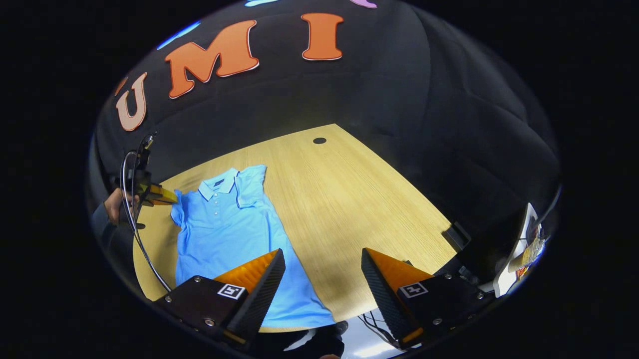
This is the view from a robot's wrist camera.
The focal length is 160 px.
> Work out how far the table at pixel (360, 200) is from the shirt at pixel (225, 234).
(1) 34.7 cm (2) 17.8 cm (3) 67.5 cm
1
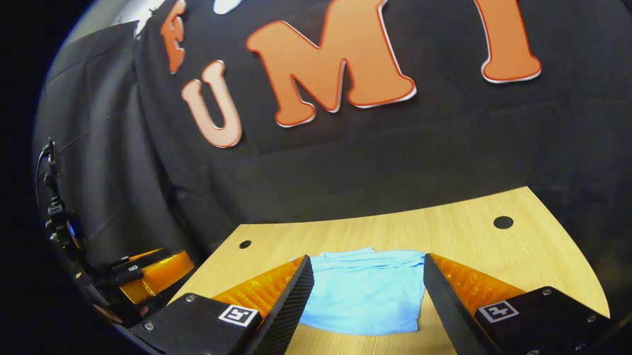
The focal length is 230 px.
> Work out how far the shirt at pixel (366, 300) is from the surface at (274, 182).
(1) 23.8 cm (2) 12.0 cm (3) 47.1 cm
3
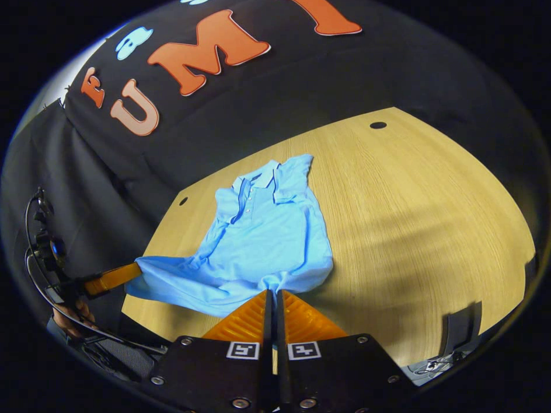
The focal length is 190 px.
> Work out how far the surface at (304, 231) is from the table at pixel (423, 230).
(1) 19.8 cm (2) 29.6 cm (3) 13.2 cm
1
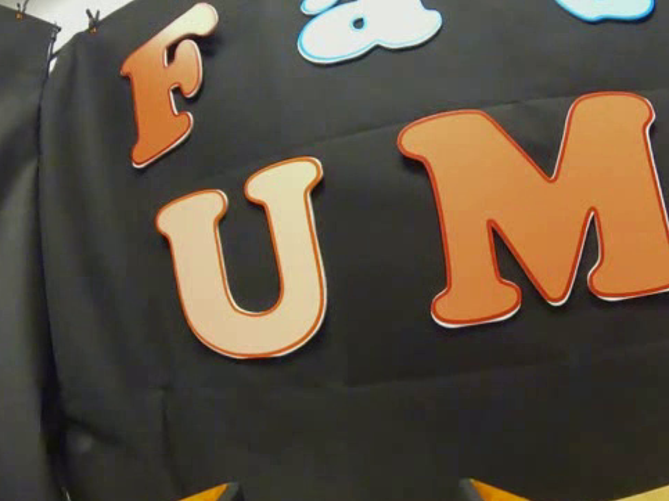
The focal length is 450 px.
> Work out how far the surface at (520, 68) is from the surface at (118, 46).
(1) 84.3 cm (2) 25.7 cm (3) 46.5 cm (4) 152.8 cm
1
